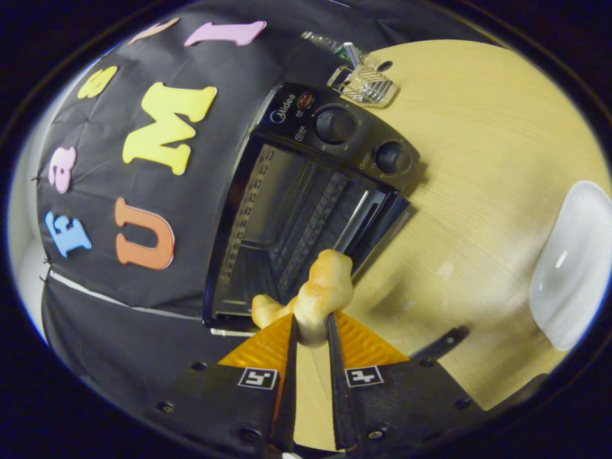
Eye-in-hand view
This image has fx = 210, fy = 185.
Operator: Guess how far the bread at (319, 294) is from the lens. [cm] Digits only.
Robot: 12.9
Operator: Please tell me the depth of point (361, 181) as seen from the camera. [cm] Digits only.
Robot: 20.9
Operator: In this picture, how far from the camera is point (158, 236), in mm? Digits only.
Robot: 640
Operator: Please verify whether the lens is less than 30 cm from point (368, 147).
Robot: Yep.
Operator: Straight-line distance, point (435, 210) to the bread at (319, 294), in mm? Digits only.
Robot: 168
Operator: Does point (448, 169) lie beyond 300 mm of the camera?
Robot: Nope.
